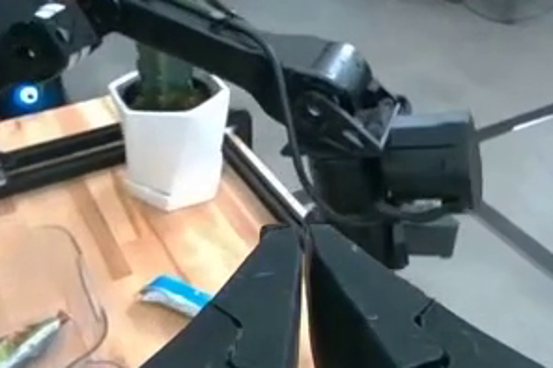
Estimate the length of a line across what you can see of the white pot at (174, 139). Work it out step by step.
Actual span ≈ 11.3 cm
Edge pixels: (126, 139), (221, 145)
Span in pixels = √((221 − 126)² + (145 − 139)²) = 95 px
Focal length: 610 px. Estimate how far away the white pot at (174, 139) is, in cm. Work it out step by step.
Depth = focal length × actual span / span in pixels = 610 × 11.3 / 95 = 72.6 cm
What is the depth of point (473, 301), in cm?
174.0
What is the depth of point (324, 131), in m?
0.456
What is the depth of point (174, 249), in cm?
70.5
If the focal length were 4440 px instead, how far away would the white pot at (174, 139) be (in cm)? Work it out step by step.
Depth = focal length × actual span / span in pixels = 4440 × 11.3 / 95 = 528.1 cm
